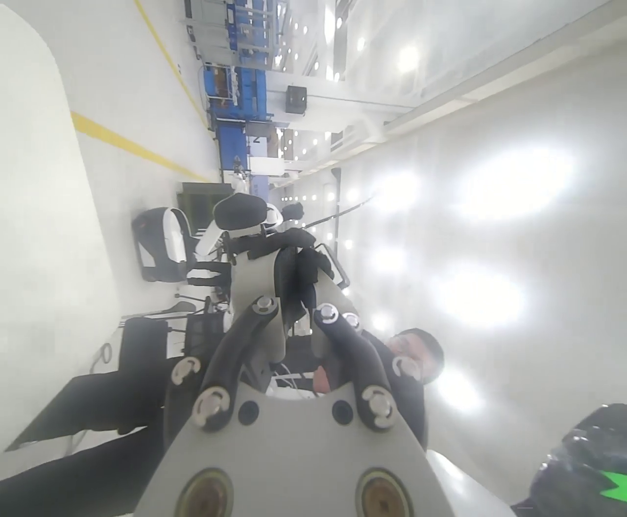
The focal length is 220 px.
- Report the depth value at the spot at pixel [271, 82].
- 5.03 meters
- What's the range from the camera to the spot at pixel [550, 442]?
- 2.84 meters
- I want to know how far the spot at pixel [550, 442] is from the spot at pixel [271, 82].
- 7.85 meters
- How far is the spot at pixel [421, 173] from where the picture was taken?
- 4.53 meters
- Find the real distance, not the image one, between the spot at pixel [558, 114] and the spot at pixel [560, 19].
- 1.09 meters
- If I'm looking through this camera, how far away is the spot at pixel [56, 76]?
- 0.41 meters
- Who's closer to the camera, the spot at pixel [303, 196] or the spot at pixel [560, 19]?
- The spot at pixel [560, 19]
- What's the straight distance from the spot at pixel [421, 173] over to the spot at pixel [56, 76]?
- 5.25 meters
